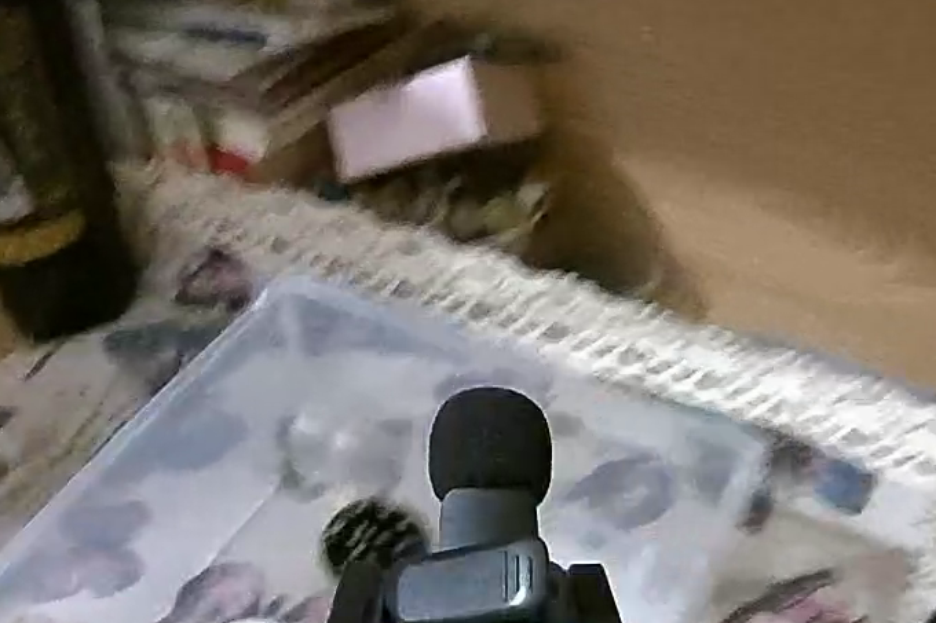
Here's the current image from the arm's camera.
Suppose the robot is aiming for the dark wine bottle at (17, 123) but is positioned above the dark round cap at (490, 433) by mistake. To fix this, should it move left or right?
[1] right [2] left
2
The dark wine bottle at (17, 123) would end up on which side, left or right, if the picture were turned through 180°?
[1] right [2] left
1
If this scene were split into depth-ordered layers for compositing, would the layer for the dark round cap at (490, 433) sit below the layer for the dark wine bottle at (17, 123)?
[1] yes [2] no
2
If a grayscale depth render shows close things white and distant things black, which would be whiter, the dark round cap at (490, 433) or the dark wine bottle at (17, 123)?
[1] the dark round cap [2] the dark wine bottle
1
